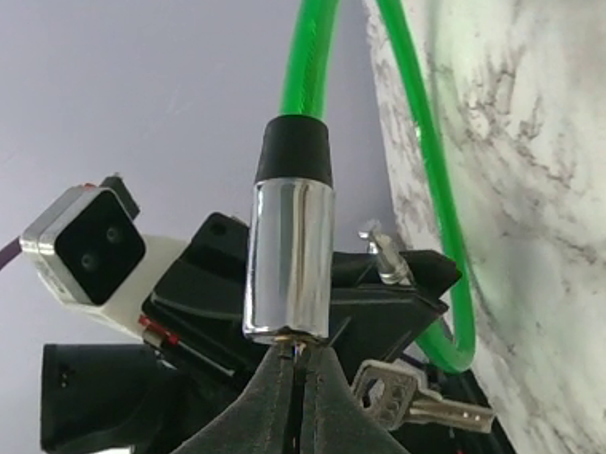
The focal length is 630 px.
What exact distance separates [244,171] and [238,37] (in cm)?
14.0

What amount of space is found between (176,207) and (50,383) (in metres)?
0.418

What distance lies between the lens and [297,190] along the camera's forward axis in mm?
149

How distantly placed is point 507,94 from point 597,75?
78 millimetres

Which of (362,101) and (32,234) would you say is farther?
(362,101)

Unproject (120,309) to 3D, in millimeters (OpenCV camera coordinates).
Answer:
(-83, 38, 287)

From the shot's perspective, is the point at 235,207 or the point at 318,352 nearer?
the point at 318,352

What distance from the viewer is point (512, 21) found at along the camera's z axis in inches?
9.21

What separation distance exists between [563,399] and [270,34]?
0.506 m

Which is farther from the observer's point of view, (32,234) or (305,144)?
(32,234)

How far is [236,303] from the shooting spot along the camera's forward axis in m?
0.264

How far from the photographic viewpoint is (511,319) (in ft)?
1.014

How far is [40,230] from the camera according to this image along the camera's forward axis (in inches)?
10.77

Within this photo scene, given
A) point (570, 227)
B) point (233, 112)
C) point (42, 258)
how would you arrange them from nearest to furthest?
point (570, 227) → point (42, 258) → point (233, 112)

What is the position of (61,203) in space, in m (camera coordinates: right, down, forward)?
(-0.108, -0.010, 0.286)

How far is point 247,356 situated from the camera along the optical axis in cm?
26.4

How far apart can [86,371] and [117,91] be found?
41.9 cm

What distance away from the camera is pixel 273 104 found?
683mm

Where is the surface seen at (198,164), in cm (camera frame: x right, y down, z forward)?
(-11.4, -6.7, 70.2)

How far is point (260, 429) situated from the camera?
0.092 metres

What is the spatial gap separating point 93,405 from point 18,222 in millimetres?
461

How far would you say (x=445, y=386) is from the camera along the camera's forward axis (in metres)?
0.496

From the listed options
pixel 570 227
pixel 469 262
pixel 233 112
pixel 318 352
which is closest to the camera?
pixel 318 352
